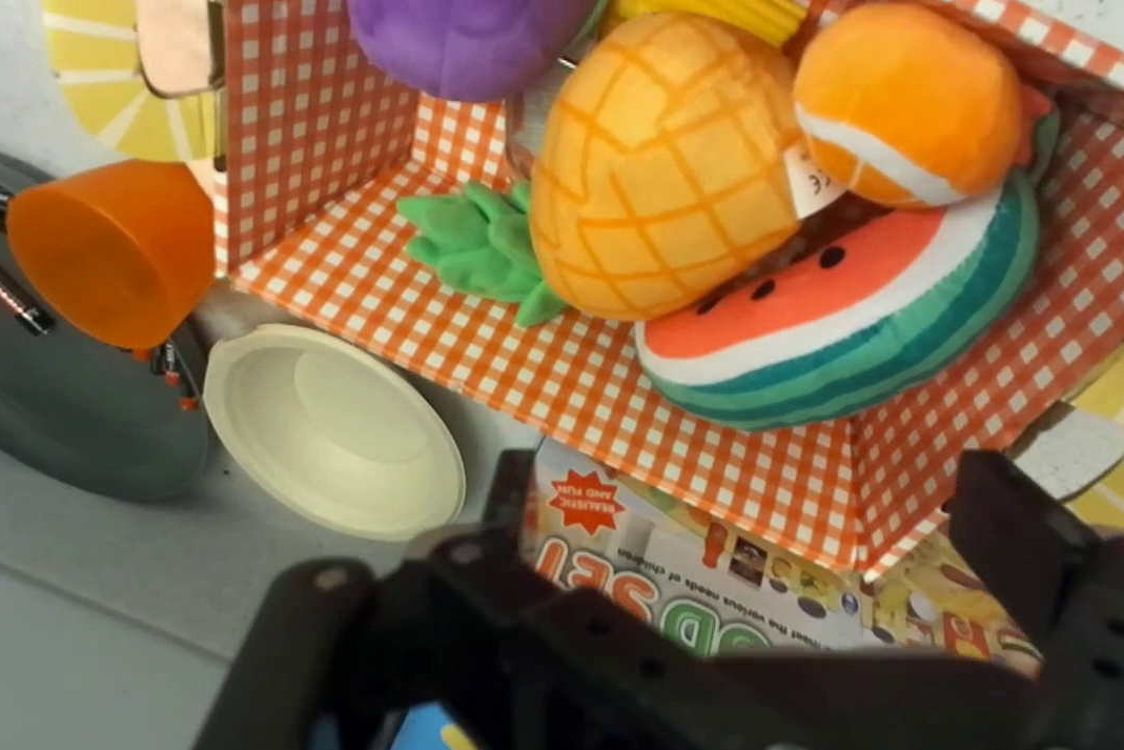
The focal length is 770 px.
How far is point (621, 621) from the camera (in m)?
0.093
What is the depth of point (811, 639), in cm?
27.3
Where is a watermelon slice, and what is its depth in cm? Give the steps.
Position in the image: (793, 350)
Opposite edges: (670, 401), (1037, 241)
Apparent size = sqrt((1037 - 670)**2 + (401 - 241)**2) = 400 px
True size ~ 11.5 cm
Depth = focal length * true size / apparent size = 770 * 11.5 / 400 = 22.1 cm
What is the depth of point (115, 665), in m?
0.467
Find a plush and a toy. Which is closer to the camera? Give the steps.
Plush: at (919, 112), depth ~ 16.9 cm
Toy: at (662, 208), depth ~ 20.8 cm
Depths: 16.9 < 20.8
Closer: plush
